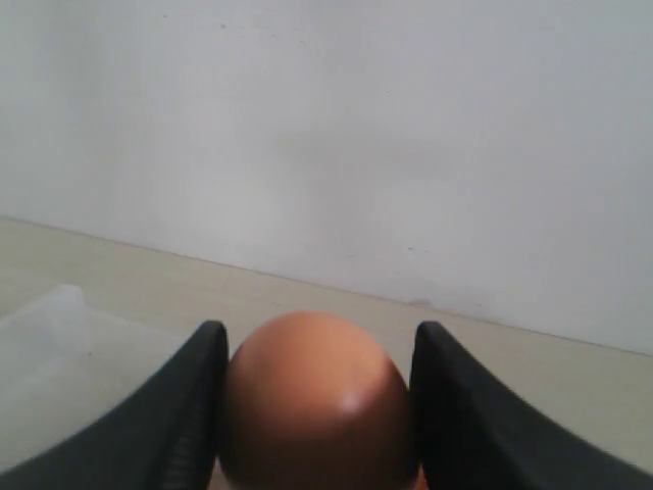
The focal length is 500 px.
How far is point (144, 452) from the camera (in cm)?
6.8
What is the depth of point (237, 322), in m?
0.521
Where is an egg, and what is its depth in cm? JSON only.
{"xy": [316, 413], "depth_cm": 9.2}
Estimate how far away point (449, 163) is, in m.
0.460
